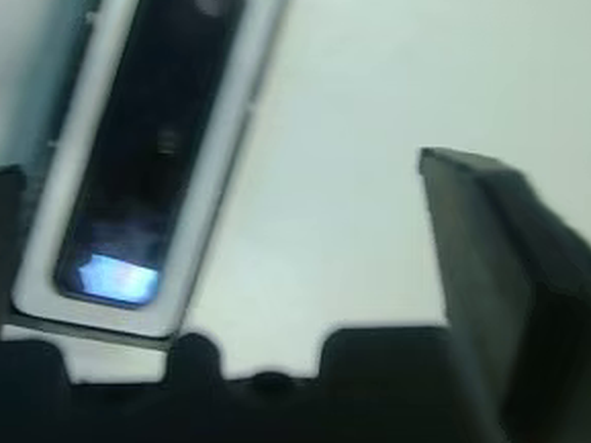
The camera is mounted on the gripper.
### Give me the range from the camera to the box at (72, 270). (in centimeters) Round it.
14 cm

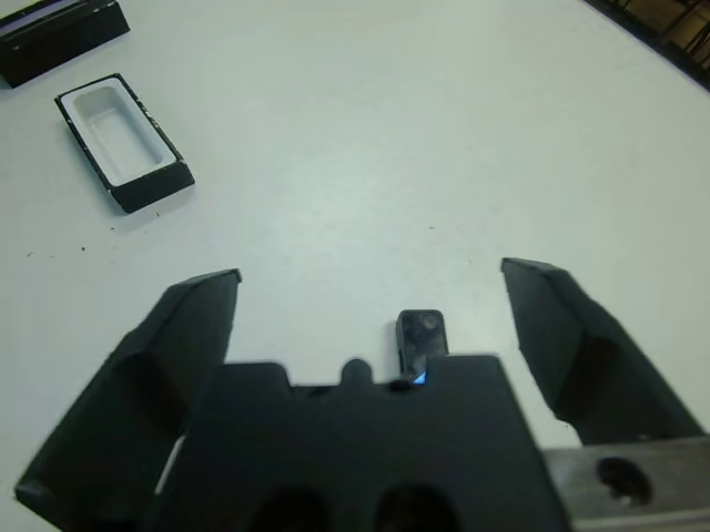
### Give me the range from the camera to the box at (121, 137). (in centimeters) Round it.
24 cm

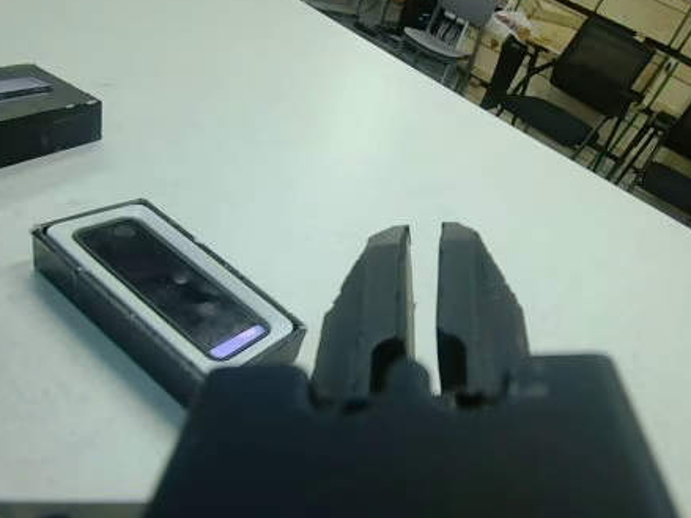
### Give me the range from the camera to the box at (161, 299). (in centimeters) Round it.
19 cm

